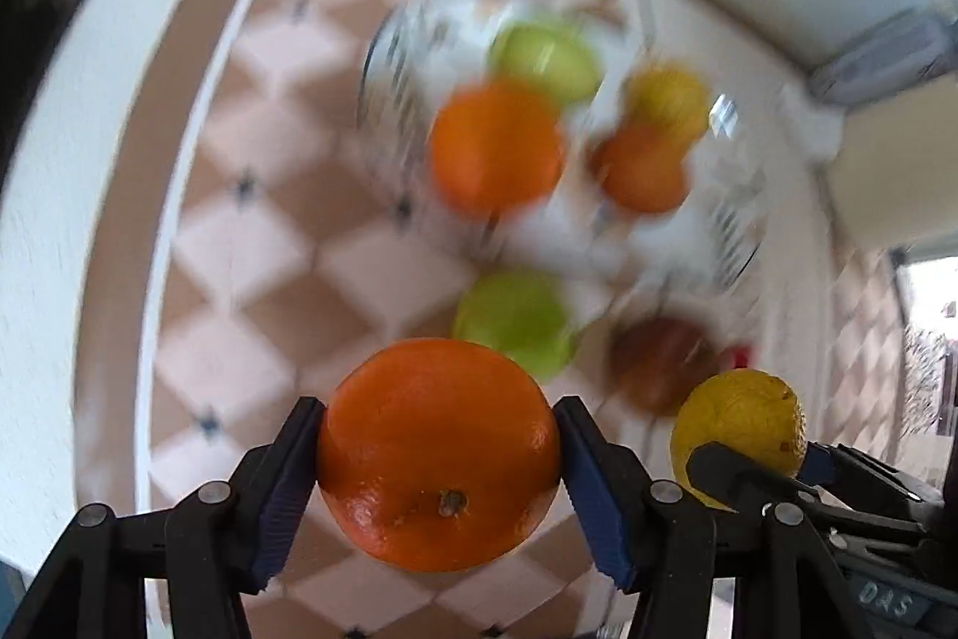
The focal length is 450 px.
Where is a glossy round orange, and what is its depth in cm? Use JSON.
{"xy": [439, 437], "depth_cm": 8.3}
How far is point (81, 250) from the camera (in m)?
0.182
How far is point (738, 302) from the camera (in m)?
0.272
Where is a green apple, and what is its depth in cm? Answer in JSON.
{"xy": [512, 312], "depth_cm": 18.2}
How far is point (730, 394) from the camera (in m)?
0.142
